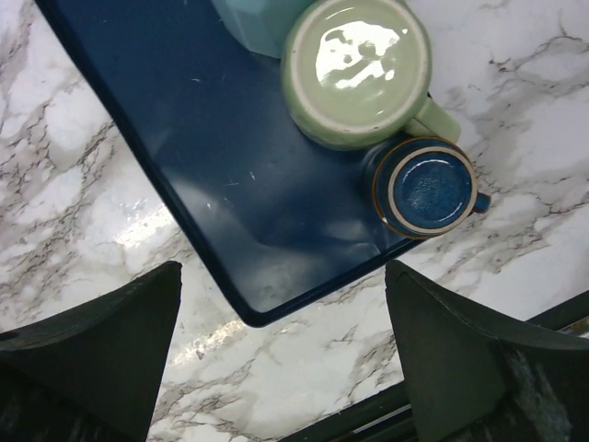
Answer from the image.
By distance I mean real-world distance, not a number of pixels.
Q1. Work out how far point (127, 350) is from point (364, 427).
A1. About 29.2 centimeters

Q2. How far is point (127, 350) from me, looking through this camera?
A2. About 10.1 centimeters

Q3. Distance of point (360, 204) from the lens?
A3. About 28.8 centimeters

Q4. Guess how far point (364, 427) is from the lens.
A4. About 32.6 centimeters

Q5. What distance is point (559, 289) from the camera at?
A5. About 29.4 centimeters

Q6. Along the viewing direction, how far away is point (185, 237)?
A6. About 30.3 centimeters

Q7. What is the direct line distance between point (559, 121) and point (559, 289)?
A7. About 13.5 centimeters

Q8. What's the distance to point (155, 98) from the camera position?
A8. About 28.2 centimeters

